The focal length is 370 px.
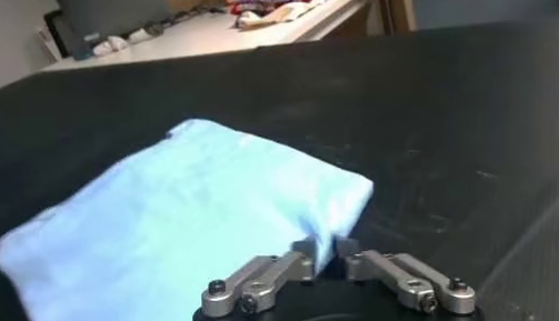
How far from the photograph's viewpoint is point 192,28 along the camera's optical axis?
119.7 cm

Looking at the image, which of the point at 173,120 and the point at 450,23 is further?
the point at 450,23

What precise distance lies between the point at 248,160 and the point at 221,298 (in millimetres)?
154

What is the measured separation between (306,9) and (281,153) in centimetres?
66.0

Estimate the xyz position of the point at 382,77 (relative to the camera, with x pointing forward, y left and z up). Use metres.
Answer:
(0.424, -0.122, 0.098)

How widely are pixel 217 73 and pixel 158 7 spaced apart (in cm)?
97.4

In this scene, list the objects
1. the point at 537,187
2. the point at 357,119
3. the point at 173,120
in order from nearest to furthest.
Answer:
1. the point at 537,187
2. the point at 357,119
3. the point at 173,120

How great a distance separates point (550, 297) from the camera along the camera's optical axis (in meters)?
0.16

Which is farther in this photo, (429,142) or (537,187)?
(429,142)

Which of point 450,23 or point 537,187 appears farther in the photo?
point 450,23

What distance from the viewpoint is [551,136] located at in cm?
25.1

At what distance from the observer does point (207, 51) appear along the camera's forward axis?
85.9 cm

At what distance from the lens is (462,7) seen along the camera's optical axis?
293.1 cm

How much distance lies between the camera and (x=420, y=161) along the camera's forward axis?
27.8 cm

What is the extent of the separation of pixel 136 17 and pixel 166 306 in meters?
1.43

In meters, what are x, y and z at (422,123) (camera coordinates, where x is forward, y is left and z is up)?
(0.320, -0.128, 0.033)

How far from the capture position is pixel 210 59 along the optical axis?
75.6 centimetres

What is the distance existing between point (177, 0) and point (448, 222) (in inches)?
68.86

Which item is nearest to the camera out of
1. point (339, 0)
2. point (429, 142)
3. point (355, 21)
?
point (429, 142)

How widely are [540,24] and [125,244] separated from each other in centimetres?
47.6

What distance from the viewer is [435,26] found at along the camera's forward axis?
278.6 cm

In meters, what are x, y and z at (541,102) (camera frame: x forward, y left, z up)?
(0.285, -0.216, 0.048)

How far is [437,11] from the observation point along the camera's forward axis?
303.9 centimetres
